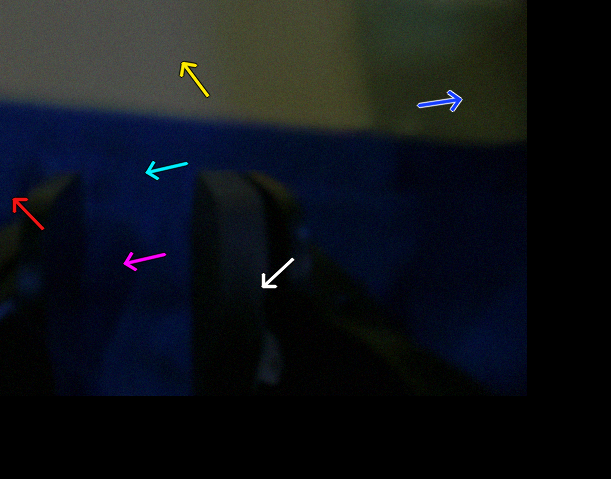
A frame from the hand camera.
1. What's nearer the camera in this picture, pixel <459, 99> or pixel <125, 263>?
Pixel <125, 263>.
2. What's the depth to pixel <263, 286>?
0.090 m.
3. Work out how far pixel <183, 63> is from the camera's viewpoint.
0.164 m.
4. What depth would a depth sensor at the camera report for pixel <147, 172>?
0.155 m.
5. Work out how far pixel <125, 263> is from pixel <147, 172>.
0.025 m.
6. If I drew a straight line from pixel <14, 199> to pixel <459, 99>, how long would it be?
0.168 m.
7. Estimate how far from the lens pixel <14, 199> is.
0.132 m.
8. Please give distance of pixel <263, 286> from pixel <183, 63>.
0.092 m.
